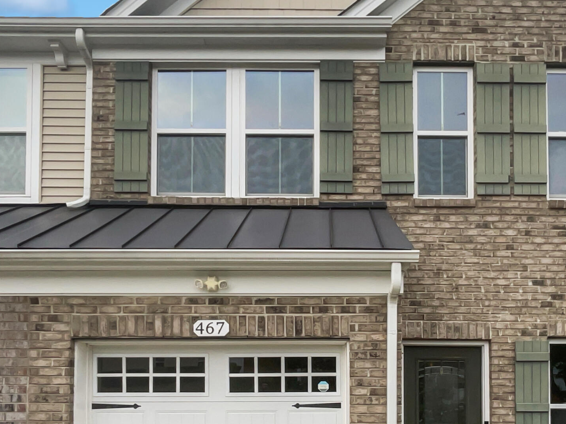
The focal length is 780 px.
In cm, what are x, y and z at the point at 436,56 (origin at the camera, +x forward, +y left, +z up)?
(965, -193, 195)

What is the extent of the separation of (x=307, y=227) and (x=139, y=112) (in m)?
2.89

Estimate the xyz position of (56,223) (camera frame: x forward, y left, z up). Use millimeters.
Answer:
(9002, 2484, -140)

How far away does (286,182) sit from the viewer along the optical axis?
9809 mm

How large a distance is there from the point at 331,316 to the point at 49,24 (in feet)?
17.2

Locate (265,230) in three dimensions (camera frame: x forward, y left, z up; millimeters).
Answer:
(8433, 174, -203)

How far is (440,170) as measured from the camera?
9.56 meters

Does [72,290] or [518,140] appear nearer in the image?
[72,290]

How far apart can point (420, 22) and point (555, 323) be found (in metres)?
4.10

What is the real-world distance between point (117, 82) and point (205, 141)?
1320 mm

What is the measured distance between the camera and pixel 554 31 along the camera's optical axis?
9.57 metres

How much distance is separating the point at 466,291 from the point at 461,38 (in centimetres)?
318

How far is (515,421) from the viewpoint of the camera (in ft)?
29.1

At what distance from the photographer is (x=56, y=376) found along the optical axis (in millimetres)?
7973

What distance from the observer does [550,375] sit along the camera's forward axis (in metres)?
9.04

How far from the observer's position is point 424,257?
9.26m

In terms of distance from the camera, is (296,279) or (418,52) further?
(418,52)

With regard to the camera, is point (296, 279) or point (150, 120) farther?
point (150, 120)

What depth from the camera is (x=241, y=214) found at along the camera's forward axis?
9271 mm

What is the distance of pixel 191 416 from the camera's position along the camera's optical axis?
8087mm

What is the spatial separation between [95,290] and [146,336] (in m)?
0.68
